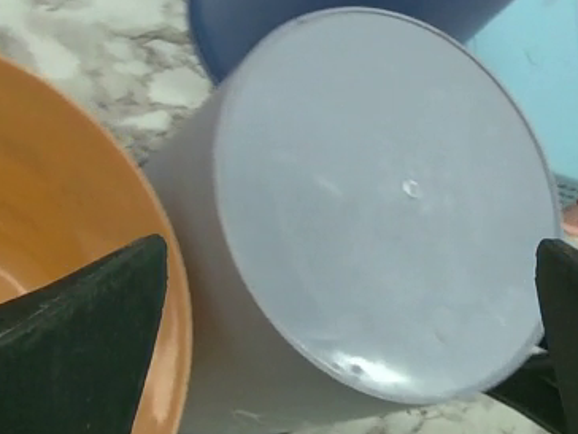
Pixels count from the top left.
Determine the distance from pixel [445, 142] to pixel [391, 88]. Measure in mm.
39mm

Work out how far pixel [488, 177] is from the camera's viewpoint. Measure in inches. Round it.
12in

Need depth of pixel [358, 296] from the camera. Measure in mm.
266mm

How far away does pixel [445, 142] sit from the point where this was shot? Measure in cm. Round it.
31cm

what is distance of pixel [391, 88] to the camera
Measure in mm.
304mm

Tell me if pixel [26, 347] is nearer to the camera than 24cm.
yes

